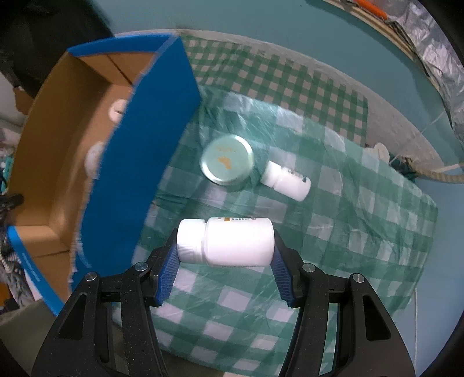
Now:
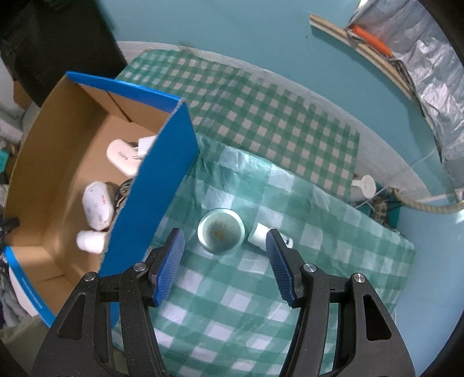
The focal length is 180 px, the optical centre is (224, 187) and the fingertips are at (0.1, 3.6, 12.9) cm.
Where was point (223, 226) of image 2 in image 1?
[228, 152]
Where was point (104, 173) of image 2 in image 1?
[105, 133]
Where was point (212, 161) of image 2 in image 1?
[215, 107]
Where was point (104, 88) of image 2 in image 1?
[103, 51]
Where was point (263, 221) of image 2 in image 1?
[275, 161]
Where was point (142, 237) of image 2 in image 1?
[141, 189]
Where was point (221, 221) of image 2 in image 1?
[225, 147]
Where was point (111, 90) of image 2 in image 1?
[110, 50]
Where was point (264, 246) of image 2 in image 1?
[278, 187]
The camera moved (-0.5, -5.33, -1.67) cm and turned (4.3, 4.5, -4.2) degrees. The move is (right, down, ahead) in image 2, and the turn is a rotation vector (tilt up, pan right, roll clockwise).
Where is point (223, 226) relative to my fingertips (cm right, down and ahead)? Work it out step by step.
In image 1: (228, 152)
Lens distortion: small
With the camera's turn undone = (228, 152) rotated by (-4.3, -4.5, 4.2) degrees = (216, 166)
Shift in y = 166 − 226 = -60 px
Pixels from centre = 166 − 187 = -21 px
Depth = (focal length × move down − pixels from centre × move ahead) ÷ shift = (180 × (-5.33) − (-21) × (-1.67)) ÷ (-60) = (-959.4 − 35.07) ÷ (-60) = -994.47 ÷ (-60) = 16.6 cm
Right of the camera = (x − centre x) × depth ÷ focal length = (223 − 224) × 16.6 ÷ 180 = -0.1 cm
Down from the camera = (y − centre y) × depth ÷ focal length = (226 − 187) × 16.6 ÷ 180 = 3.6 cm
Offset = (right, down, depth) − fingertips = (-0.1, 3.6, 16.6) − (0.1, 3.6, 12.9) = (-0.2, 0.0, 3.7) cm
Between the fingers? no
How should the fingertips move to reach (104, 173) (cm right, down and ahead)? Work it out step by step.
In image 1: (105, 133)
Lens distortion: too large to triangulate
Estimated depth ≈ 23.2 cm
Right of the camera ≈ -18.6 cm
Down from the camera ≈ -2.2 cm
Offset = (right, down, depth) − fingertips = (-18.6, -2.2, 23.2) − (0.1, 3.6, 12.9) = (-18.7, -5.8, 10.3) cm
Between the fingers? no
